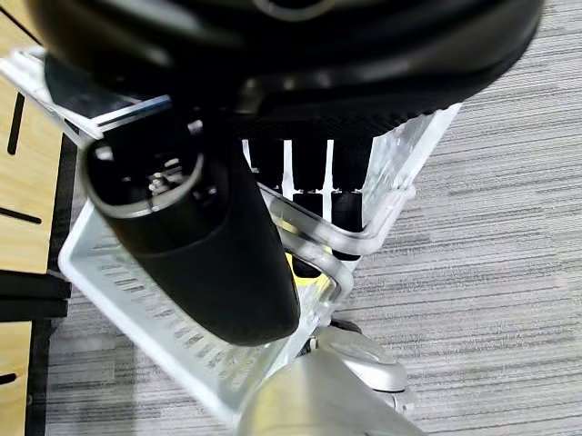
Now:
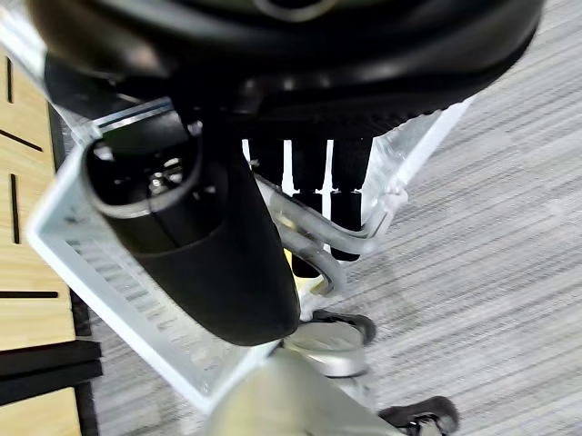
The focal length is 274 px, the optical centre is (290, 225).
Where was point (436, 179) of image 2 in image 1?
[459, 217]
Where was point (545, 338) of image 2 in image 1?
[518, 400]
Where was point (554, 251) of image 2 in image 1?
[551, 319]
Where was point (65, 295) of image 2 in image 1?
[46, 225]
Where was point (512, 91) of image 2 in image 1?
[556, 153]
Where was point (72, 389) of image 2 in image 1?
[30, 323]
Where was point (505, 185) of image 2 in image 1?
[523, 243]
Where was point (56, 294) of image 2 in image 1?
[39, 221]
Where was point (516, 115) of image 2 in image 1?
[554, 178]
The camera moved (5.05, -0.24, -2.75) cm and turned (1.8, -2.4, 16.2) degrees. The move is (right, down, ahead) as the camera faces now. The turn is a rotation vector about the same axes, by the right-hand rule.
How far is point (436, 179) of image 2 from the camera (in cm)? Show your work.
Same point in image 1: (459, 217)
Lens distortion: small
With the camera's turn undone = (459, 217) rotated by (-1.8, 2.4, -16.2) degrees = (467, 176)
Parallax in x = 467 - 436 = 31 px
Pixels from centre = 467 - 290 = 177 px
Depth = (focal length * move right - pixels from centre * move ahead) / parallax = (274 * 5.05 - 177 * (-2.75)) / 31 = (1383.7 - (-486.75)) / 31 = 1870.45 / 31 = 60.3 cm
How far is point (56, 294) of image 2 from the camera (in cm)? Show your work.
Same point in image 1: (39, 221)
Lens distortion: small
With the camera's turn undone = (39, 221) rotated by (-1.8, 2.4, -16.2) degrees = (68, 296)
Parallax in x = 68 - 56 = 12 px
Pixels from centre = 68 - 290 = -222 px
Depth = (focal length * move right - pixels from centre * move ahead) / parallax = (274 * 5.05 - (-222) * (-2.75)) / 12 = (1383.7 - 610.5) / 12 = 773.2 / 12 = 64.4 cm
